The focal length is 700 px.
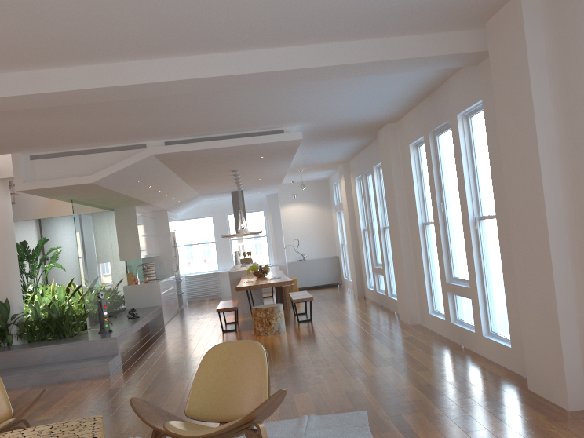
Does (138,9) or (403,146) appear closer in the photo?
(138,9)

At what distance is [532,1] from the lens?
180 inches

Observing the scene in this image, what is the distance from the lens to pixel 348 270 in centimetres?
1600

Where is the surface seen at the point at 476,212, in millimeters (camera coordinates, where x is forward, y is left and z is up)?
(6585, -1757, 64)

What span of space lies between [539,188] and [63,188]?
597cm

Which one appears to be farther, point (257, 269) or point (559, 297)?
point (257, 269)

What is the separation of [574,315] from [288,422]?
2164mm

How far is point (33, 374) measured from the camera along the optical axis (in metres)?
8.12

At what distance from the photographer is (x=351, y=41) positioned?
5.35 m

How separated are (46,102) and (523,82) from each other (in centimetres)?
358

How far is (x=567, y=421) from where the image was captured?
4.30 m

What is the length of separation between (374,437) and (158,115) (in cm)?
395

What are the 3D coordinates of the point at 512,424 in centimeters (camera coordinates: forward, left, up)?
(439, -141, -132)

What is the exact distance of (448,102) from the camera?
22.4 ft

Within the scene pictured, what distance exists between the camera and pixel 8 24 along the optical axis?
13.7 ft

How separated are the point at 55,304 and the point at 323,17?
6874mm

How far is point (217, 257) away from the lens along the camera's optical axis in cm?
1832

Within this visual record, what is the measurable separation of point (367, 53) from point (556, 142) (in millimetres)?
1604

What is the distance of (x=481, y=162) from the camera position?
6.41m

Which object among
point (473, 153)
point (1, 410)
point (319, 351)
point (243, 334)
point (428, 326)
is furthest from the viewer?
point (243, 334)

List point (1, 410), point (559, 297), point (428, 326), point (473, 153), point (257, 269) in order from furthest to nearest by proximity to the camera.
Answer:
1. point (257, 269)
2. point (428, 326)
3. point (473, 153)
4. point (1, 410)
5. point (559, 297)

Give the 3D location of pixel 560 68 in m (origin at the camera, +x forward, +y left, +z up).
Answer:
(4.39, -1.71, 0.96)

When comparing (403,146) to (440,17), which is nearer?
(440,17)
